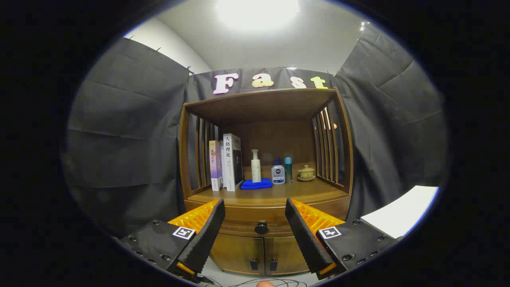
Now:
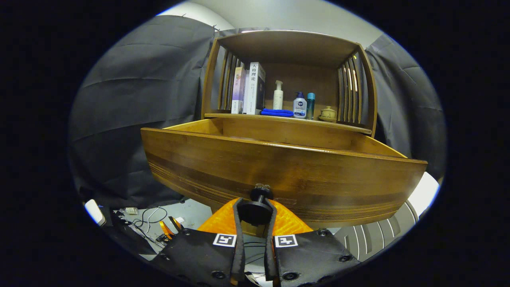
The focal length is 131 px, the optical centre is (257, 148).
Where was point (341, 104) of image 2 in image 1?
[318, 158]
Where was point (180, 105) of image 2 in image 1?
[161, 168]
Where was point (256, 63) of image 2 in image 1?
[229, 135]
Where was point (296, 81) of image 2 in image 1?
[272, 140]
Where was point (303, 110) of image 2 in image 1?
[282, 176]
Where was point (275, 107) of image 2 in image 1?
[254, 178]
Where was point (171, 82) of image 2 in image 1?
[149, 142]
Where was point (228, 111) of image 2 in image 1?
[209, 188]
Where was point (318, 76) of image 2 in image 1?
[293, 132]
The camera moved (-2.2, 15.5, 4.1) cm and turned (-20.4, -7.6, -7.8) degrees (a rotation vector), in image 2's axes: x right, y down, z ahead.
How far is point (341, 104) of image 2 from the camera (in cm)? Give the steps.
Same point in image 1: (318, 158)
Lens distortion: too large to triangulate
Depth ~ 52.7 cm
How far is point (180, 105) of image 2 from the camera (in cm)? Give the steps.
Same point in image 1: (161, 168)
Lens distortion: too large to triangulate
Depth ~ 79.9 cm
